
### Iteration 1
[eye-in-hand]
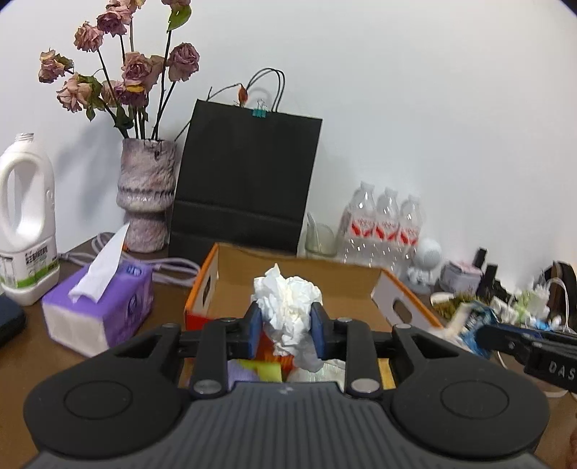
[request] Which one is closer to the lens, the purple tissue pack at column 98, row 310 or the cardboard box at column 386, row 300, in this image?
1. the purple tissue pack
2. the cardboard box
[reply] 1. the purple tissue pack
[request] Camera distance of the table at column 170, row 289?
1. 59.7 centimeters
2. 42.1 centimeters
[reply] 2. 42.1 centimeters
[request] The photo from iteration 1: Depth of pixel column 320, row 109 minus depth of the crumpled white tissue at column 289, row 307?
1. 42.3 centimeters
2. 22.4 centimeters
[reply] 1. 42.3 centimeters
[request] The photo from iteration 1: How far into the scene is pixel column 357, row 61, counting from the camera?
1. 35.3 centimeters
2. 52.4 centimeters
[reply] 2. 52.4 centimeters

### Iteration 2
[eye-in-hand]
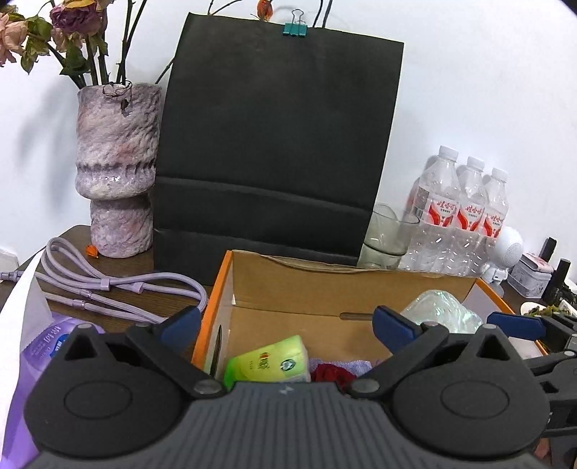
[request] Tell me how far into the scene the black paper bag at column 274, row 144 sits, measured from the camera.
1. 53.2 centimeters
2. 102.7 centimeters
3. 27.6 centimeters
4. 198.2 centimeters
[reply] 3. 27.6 centimeters
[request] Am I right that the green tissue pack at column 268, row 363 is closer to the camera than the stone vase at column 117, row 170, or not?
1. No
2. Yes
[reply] 2. Yes
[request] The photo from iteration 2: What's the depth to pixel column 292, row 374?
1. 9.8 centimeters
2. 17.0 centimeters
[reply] 2. 17.0 centimeters

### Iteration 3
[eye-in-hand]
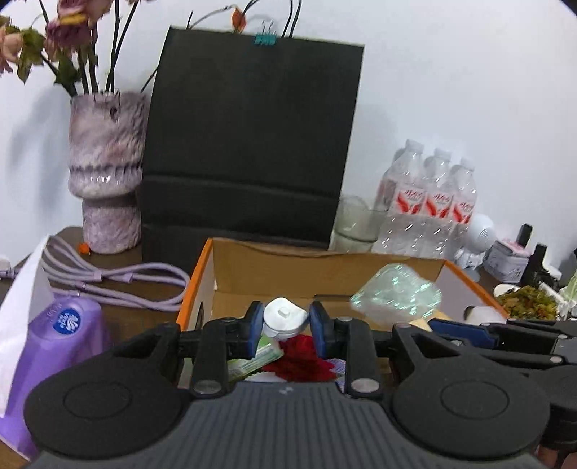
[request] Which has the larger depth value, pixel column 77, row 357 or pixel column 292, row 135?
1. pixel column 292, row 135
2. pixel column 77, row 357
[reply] 1. pixel column 292, row 135
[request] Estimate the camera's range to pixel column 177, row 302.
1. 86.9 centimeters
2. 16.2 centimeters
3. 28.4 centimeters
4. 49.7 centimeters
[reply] 3. 28.4 centimeters
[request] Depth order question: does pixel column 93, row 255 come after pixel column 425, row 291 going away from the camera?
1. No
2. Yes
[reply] 2. Yes
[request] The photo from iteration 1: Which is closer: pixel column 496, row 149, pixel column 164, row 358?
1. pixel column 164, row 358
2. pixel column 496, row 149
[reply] 1. pixel column 164, row 358
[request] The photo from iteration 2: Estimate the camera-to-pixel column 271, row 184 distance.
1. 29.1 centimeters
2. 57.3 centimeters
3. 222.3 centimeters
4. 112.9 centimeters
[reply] 1. 29.1 centimeters

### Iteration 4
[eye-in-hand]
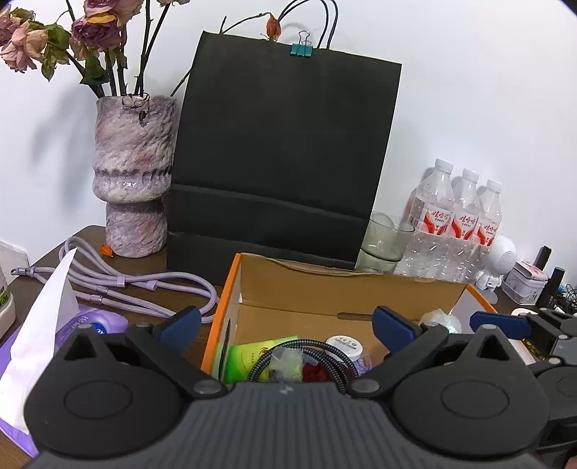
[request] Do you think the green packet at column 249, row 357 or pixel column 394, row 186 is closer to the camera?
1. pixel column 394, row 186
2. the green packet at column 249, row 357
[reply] 2. the green packet at column 249, row 357
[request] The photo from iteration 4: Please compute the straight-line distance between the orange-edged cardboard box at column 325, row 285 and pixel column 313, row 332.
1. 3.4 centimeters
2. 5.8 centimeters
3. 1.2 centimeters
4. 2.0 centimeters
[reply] 2. 5.8 centimeters
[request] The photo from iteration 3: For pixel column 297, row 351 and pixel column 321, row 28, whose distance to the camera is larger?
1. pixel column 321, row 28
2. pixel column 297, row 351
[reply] 1. pixel column 321, row 28
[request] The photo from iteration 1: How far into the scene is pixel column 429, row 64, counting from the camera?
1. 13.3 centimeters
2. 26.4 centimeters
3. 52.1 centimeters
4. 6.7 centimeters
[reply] 3. 52.1 centimeters
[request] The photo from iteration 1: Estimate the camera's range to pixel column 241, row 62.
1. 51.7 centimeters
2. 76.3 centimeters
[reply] 1. 51.7 centimeters
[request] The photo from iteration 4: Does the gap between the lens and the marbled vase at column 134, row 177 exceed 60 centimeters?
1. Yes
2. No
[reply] 2. No
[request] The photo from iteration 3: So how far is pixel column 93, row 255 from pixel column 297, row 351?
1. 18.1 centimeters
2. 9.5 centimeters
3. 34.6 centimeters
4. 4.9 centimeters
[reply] 3. 34.6 centimeters
